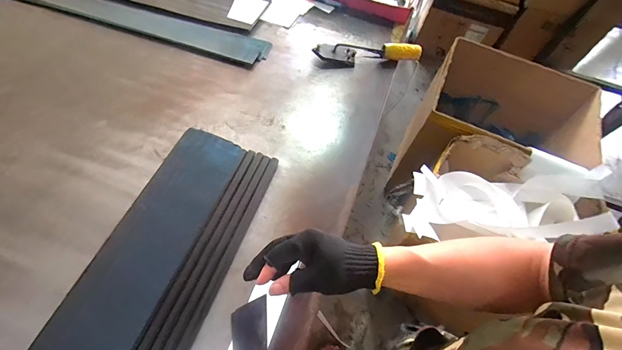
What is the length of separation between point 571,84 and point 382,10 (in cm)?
86.8

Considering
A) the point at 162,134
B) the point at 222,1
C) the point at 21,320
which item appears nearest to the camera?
the point at 21,320

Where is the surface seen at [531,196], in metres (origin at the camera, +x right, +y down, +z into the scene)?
(0.708, 0.070, 1.003)

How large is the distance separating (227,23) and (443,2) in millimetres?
1356

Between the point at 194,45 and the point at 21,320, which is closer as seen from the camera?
the point at 21,320

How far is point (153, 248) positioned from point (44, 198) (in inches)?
8.94

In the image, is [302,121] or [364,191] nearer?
[302,121]

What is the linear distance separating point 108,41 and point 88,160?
363 millimetres

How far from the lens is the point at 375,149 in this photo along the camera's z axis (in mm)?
1624

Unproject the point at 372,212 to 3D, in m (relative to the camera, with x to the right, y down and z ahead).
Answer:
(0.297, 0.182, 1.506)

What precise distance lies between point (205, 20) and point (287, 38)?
22.6 cm

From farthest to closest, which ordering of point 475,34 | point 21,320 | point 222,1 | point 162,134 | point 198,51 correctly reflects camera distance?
point 475,34, point 222,1, point 198,51, point 162,134, point 21,320

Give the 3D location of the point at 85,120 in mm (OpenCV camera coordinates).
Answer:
(-468, -112, 650)

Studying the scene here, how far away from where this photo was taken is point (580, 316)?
0.243 meters

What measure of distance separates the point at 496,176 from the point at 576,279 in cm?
82.8

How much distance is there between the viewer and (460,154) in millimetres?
1061

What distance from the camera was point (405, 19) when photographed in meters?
0.876

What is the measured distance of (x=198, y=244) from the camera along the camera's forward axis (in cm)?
53.3

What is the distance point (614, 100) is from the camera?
5.512 ft

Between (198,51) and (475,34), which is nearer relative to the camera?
(198,51)

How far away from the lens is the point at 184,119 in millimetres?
675

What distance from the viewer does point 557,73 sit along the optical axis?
1.173m

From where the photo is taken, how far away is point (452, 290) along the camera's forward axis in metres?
0.382
